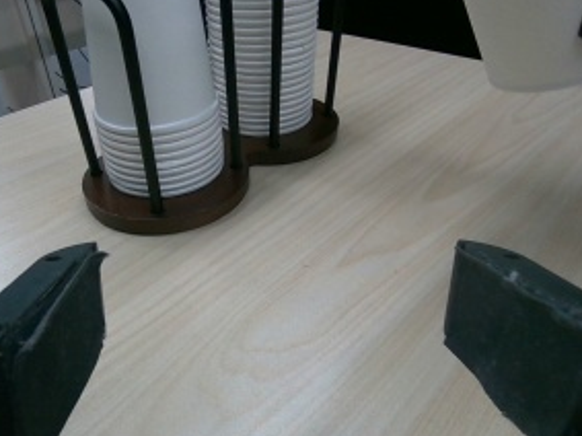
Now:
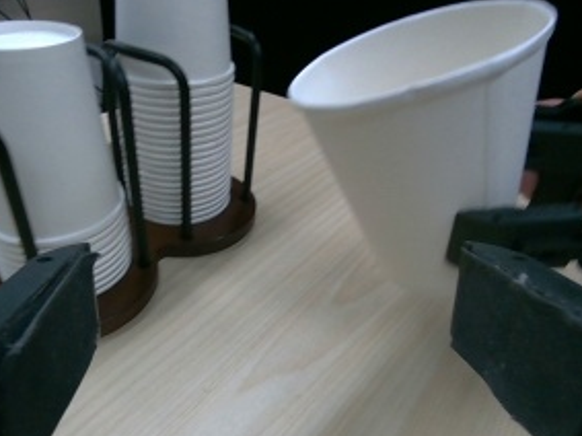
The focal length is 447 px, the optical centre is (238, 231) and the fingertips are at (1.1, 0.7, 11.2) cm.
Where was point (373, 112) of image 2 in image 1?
out of view
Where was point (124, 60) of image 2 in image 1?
out of view
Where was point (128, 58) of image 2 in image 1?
out of view
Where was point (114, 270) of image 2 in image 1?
[210, 167]
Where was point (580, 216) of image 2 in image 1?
out of view
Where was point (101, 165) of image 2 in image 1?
[203, 58]
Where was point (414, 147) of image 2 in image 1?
out of view
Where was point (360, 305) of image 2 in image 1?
[452, 201]
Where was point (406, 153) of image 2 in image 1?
out of view
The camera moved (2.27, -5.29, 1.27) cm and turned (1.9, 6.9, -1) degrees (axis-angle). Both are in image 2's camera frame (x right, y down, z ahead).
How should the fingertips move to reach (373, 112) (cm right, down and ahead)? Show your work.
In image 1: out of view, so can't triangulate
Estimated depth ≈ 13.1 cm
Right of the camera = (x - centre x) · depth / focal length = (373 - 238) · 13.1 / 447 = 4.0 cm
Down from the camera = (y - centre y) · depth / focal length = (112 - 231) · 13.1 / 447 = -3.5 cm
From the fingertips = (right, down, depth) - fingertips = (4.0, -3.5, 13.1) - (1.1, 0.7, 11.2) = (2.9, -4.2, 1.9) cm
Between the fingers? no
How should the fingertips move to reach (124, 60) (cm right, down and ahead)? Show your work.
In image 1: out of view, so can't triangulate
Estimated depth ≈ 25.5 cm
Right of the camera = (x - centre x) · depth / focal length = (124 - 238) · 25.5 / 447 = -6.5 cm
Down from the camera = (y - centre y) · depth / focal length = (60 - 231) · 25.5 / 447 = -9.8 cm
From the fingertips = (right, down, depth) - fingertips = (-6.5, -9.8, 25.5) - (1.1, 0.7, 11.2) = (-7.6, -10.5, 14.3) cm
Between the fingers? no
